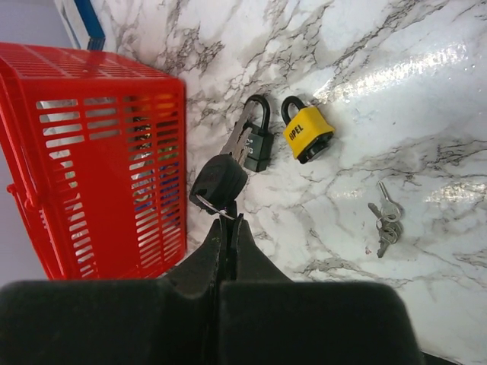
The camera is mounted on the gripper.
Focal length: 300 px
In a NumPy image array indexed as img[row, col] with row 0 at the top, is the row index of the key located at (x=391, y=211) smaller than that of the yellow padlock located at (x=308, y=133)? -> no
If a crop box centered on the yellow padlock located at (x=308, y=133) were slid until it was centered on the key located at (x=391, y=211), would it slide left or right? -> right
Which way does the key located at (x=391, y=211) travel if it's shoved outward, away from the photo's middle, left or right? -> right
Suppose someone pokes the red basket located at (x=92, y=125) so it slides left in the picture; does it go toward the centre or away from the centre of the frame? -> away from the centre
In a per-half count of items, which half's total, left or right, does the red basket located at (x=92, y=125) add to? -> left
